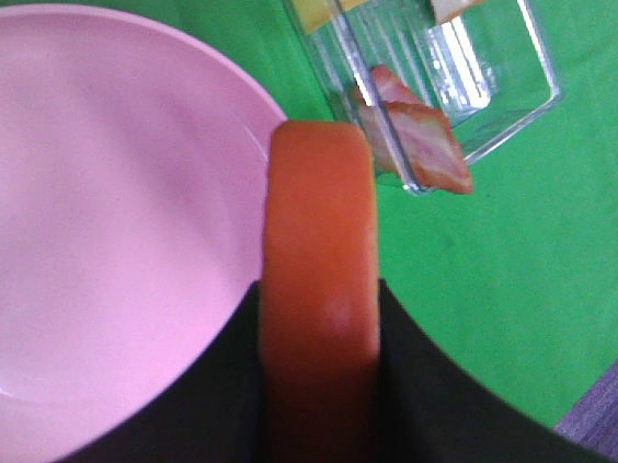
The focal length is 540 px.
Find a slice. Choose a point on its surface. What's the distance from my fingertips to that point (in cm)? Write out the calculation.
Where the fingertips would meet: pixel (313, 318), depth: about 12.1 cm
Slice: pixel (319, 307), depth: about 8.8 cm
Ahead = object depth - fingertip depth = 8.8 - 12.1 = -3.3 cm
Right of the fingertips: about 0.1 cm
Down from the fingertips: about -1.0 cm
Total distance = sqrt(ahead^2 + right^2 + down^2) = sqrt((-3.3)^2 + 0.1^2 + (-1.0)^2) = 3.4 cm
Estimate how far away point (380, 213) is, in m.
0.317
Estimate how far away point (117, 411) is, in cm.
23.2
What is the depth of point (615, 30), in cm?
44.0
